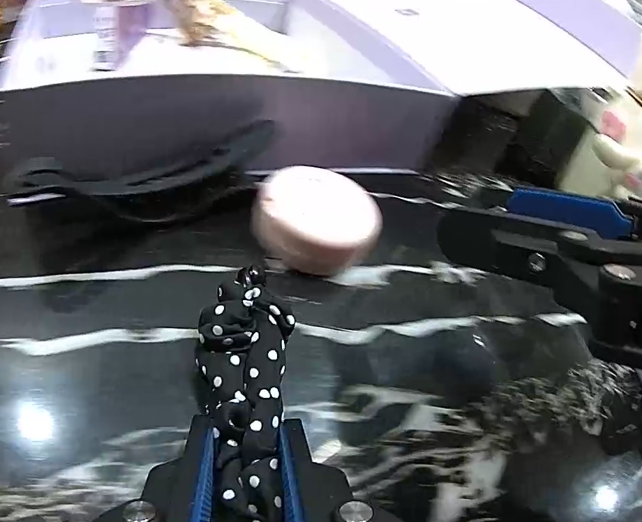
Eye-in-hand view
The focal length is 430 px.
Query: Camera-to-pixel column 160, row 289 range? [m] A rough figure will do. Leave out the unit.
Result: 0.15
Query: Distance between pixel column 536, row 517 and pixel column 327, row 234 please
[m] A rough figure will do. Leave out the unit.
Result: 0.14
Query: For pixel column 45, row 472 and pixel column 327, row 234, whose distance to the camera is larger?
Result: pixel column 327, row 234
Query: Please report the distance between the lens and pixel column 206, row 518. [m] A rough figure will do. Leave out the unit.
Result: 0.08
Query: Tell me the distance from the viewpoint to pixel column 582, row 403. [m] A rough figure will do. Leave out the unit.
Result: 0.18
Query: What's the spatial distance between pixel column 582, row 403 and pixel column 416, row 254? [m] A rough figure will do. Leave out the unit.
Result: 0.12
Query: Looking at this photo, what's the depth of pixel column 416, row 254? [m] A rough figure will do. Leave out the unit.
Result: 0.21
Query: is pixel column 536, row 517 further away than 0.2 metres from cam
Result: no
